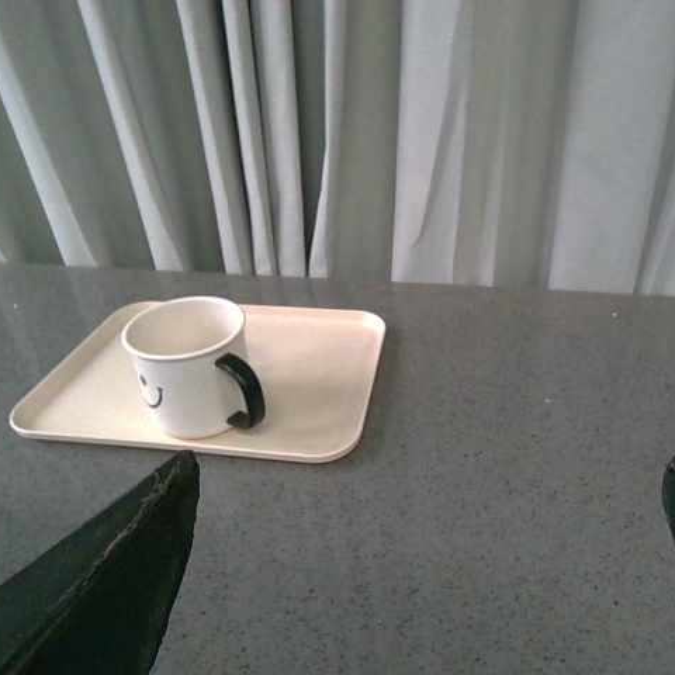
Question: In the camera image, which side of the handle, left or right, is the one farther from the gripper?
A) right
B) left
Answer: B)

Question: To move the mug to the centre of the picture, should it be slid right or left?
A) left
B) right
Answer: B)

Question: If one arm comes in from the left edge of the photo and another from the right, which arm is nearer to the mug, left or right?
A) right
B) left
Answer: B)

